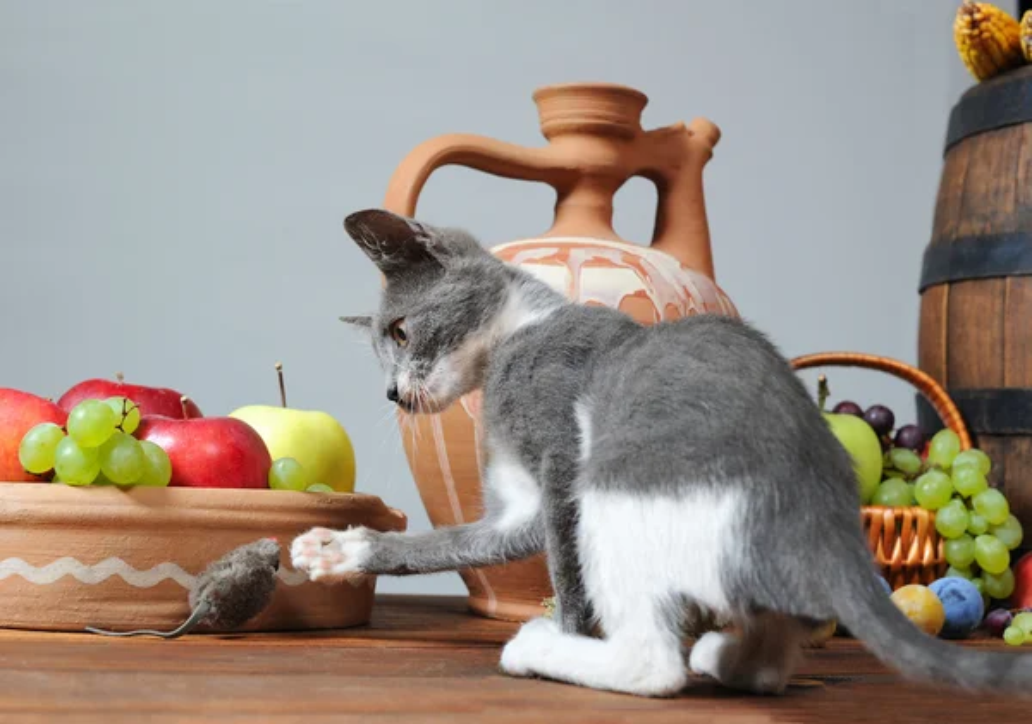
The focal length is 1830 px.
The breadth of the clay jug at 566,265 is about 22.8 centimeters.
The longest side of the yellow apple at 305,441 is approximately 7.7 centimeters.
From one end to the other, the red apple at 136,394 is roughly 8.4 centimeters.
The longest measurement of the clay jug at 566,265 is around 33.4 centimeters.
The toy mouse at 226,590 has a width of 3.6 centimeters.
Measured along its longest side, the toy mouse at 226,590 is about 10.8 centimeters.
